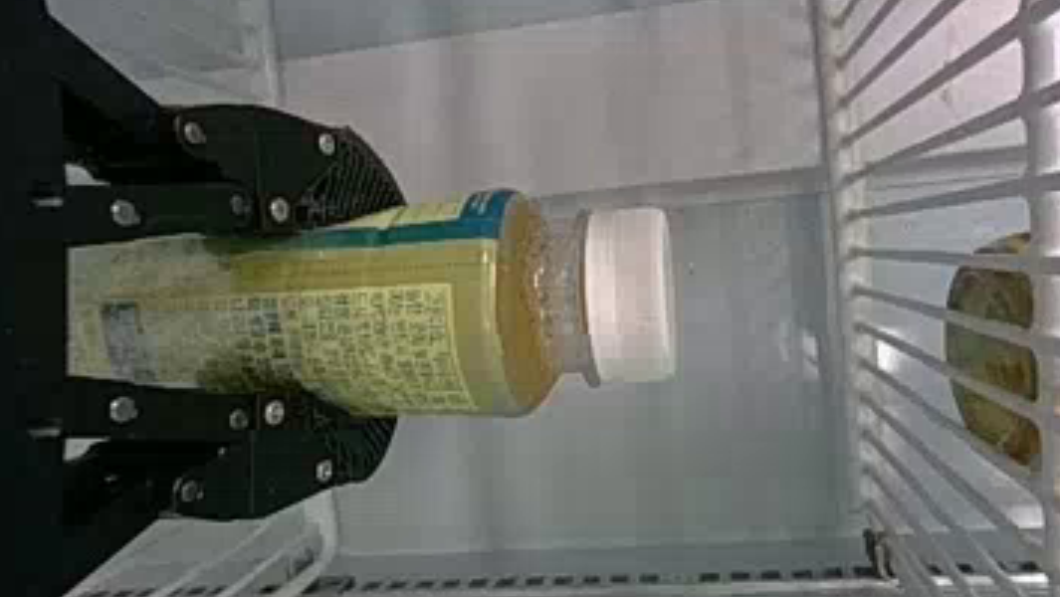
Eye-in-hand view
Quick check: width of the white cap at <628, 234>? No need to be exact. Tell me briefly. 2 centimetres, roughly.
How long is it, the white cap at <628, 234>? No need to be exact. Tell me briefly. Around 4 centimetres, longest side.
